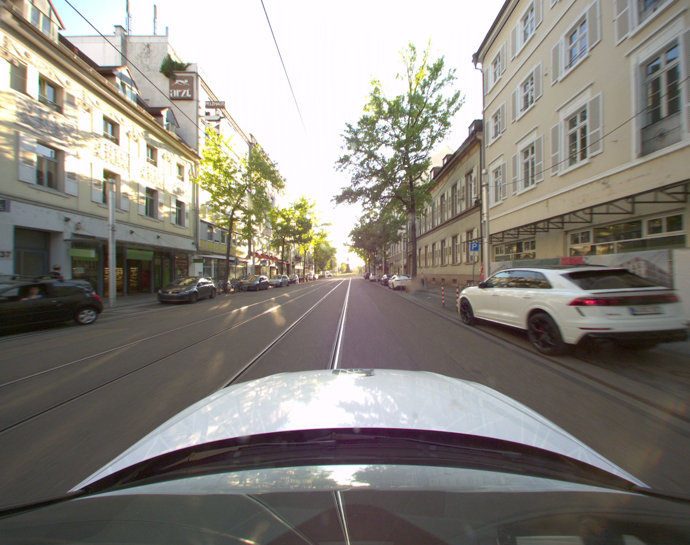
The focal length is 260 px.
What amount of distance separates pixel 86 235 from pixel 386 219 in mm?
27985

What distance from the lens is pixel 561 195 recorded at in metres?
11.1

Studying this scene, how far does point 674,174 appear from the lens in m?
7.22

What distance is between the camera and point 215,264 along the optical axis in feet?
89.2

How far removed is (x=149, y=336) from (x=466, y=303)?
874 centimetres

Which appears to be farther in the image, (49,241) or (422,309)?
(49,241)

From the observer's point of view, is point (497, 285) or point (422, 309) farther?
point (422, 309)

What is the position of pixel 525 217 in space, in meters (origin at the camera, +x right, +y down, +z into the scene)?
(9.15, -2.74, 13.49)

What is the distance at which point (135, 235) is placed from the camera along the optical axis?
16521mm

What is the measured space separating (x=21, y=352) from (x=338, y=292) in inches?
616

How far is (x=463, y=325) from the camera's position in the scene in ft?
25.2

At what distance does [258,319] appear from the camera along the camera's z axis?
8406 millimetres

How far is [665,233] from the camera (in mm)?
7559

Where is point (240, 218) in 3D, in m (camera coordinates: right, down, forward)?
(-9.12, -4.29, 21.47)

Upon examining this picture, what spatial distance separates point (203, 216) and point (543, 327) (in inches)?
1052

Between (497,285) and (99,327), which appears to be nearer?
(497,285)

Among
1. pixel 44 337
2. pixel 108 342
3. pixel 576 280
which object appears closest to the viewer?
pixel 576 280

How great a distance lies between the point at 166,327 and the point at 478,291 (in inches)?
354

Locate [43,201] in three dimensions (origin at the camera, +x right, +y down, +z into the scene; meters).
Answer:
(-13.80, -3.08, 11.64)

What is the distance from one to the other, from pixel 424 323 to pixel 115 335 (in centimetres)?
835

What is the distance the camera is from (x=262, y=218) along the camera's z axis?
22.8 meters

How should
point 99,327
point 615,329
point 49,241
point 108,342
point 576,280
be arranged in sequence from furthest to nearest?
point 49,241, point 99,327, point 108,342, point 576,280, point 615,329

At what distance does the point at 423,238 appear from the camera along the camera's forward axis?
32.4m
